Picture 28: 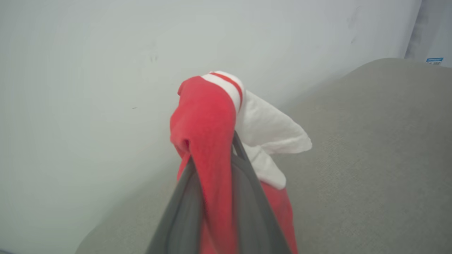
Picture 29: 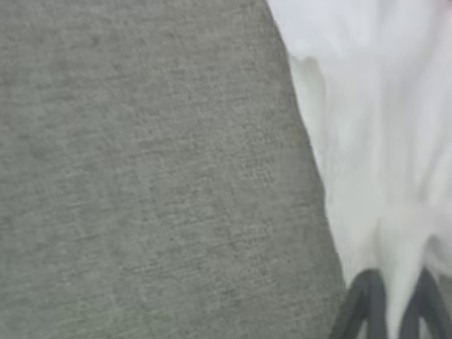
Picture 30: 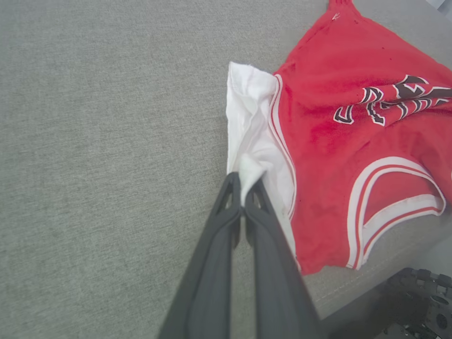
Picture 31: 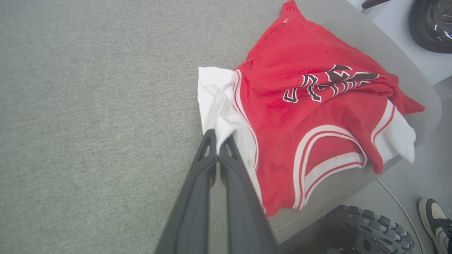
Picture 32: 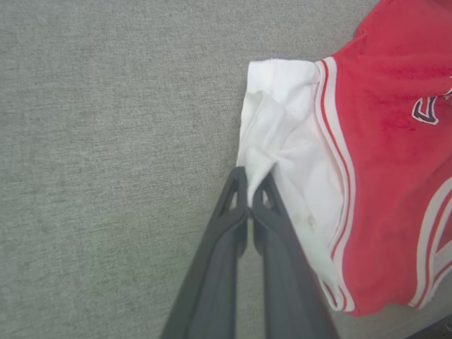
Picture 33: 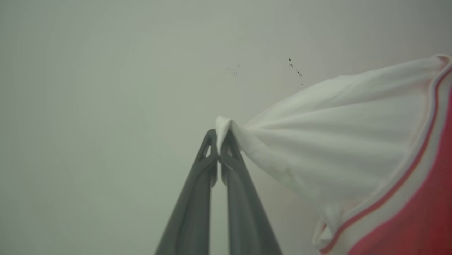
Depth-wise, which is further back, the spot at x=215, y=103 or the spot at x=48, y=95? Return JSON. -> {"answer": "spot at x=48, y=95"}
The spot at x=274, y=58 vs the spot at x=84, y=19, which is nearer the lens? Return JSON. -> {"answer": "spot at x=274, y=58"}
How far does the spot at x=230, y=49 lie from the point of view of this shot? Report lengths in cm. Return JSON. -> {"answer_cm": 30.5}
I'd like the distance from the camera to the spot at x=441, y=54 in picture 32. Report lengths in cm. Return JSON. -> {"answer_cm": 19.9}
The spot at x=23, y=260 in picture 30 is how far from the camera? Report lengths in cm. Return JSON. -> {"answer_cm": 16.1}
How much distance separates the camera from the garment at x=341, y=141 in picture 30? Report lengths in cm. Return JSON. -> {"answer_cm": 21.9}
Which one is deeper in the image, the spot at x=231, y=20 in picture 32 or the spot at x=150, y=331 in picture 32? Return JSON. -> {"answer": "spot at x=231, y=20 in picture 32"}
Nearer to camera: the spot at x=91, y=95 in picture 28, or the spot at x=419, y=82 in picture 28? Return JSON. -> {"answer": "spot at x=91, y=95 in picture 28"}
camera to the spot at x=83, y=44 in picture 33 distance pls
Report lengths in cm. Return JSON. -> {"answer_cm": 36.5}
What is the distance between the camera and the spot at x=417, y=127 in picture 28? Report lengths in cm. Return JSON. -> {"answer_cm": 34.7}
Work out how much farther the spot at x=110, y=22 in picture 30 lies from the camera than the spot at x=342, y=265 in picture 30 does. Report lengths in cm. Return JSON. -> {"answer_cm": 6.1}
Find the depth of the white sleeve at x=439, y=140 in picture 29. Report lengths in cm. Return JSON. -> {"answer_cm": 13.8}
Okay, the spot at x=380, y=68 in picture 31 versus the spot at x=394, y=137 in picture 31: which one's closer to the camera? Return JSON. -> {"answer": "spot at x=394, y=137 in picture 31"}
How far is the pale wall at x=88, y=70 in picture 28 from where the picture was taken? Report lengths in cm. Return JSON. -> {"answer_cm": 37.4}
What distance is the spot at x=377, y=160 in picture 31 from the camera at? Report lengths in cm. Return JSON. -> {"answer_cm": 25.0}
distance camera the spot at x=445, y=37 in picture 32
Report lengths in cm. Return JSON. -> {"answer_cm": 22.0}
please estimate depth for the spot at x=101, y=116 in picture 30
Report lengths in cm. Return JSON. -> {"answer_cm": 20.2}
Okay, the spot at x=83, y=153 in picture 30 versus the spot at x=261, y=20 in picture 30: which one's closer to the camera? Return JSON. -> {"answer": "spot at x=83, y=153 in picture 30"}
